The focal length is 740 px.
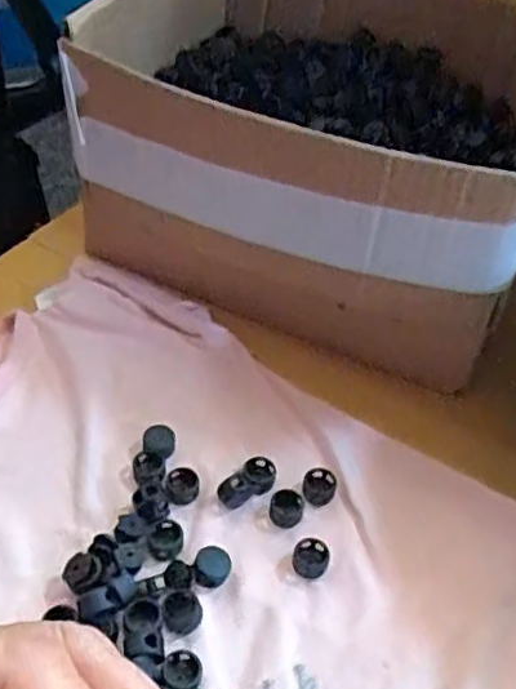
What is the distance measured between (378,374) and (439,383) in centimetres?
3.6

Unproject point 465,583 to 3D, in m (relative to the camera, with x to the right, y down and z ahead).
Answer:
(0.098, 0.113, 0.350)

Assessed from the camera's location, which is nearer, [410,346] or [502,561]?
[502,561]

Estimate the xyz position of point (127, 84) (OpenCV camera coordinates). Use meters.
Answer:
(-0.066, -0.131, 0.376)

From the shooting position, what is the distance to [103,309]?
46.1cm

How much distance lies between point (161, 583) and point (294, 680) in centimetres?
7.2

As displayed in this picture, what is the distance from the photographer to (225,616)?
33.3 cm

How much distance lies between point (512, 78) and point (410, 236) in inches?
8.30

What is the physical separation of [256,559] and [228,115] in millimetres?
214

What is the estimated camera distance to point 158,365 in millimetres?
430

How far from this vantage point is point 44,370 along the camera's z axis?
421 millimetres

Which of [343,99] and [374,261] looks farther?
[343,99]

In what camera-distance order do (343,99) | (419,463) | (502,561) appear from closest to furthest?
(502,561)
(419,463)
(343,99)

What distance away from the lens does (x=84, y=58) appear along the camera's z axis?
0.397 m

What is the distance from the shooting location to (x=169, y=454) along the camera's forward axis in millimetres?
388

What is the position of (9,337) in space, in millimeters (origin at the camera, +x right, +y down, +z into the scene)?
(-147, -4, 439)

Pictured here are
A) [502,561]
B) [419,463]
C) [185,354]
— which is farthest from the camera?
[185,354]

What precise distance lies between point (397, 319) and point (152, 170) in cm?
16.0

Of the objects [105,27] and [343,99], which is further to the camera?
[343,99]

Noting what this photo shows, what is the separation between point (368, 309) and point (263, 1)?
0.938 ft

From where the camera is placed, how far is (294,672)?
1.032ft

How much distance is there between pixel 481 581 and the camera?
350 mm

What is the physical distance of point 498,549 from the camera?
0.359 m
